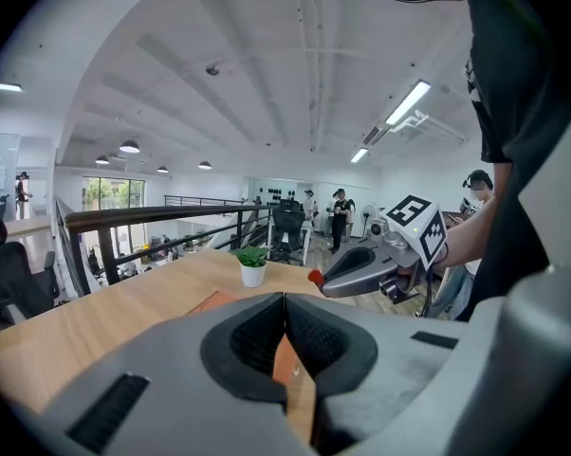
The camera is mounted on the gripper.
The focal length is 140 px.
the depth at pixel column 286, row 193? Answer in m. About 5.541 meters from the camera.
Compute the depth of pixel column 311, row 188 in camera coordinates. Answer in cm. Approximately 533.2 centimeters.
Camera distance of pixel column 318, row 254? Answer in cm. Roughly 348.4 centimeters.
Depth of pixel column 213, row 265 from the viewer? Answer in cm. Roughly 68.7 centimeters.
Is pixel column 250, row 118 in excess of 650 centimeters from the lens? No
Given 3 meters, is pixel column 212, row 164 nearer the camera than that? No
